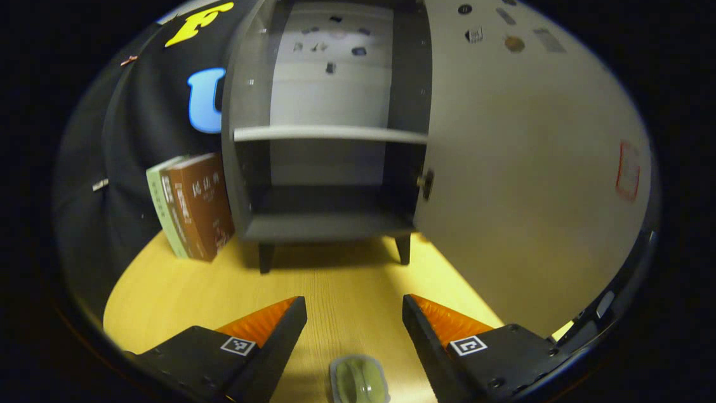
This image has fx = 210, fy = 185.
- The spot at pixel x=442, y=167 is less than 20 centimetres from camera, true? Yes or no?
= No.
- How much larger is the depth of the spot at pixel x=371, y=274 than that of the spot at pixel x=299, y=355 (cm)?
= 20.2
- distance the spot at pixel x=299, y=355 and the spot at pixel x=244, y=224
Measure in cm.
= 27.7
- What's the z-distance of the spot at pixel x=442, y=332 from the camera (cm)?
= 8.1
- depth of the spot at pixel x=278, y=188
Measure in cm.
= 55.3
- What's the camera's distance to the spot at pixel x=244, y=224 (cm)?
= 32.9
